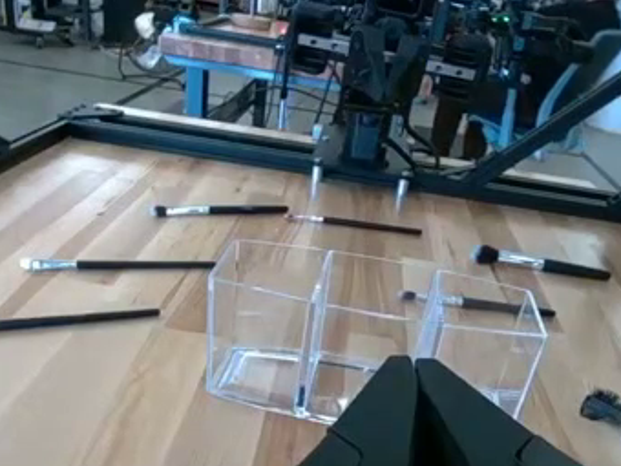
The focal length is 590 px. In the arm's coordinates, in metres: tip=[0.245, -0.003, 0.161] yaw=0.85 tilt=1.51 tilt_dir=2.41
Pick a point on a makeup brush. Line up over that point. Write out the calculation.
Makeup brush: pixel (605, 408)
Going straight down, the gripper lands: below the image
Offset right in the image ≈ 0.167 m
Offset up in the image ≈ 0.232 m
Image right, in the arm's axes = (cos(yaw), sin(yaw)) = (cos(0.85), sin(0.85)) = (0.660, 0.751)
Image up, in the arm's axes = (-sin(yaw), cos(yaw)) = (-0.751, 0.660)
Move = offset right × image right + offset up × image up = 0.167 × (0.660, 0.751) + 0.232 × (-0.751, 0.660) = (-0.064, 0.279) m
Goal = tip + move = (0.245, -0.003) + (-0.064, 0.279) = (0.181, 0.276) m
Length of the move = √((-0.064)² + 0.279²) = 0.286 m
Lined up before the move (within 0.02 m)? 0.286 ≥ 0.02, so no
